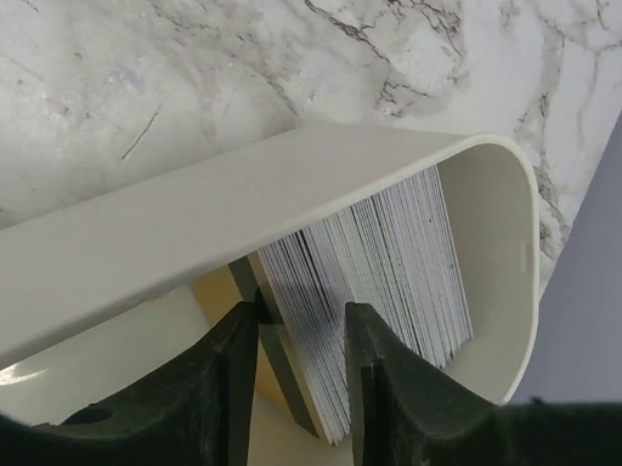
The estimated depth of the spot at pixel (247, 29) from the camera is eighteen centimetres.
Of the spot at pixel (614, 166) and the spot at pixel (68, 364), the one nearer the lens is the spot at pixel (68, 364).
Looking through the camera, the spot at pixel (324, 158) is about fifteen centimetres away.
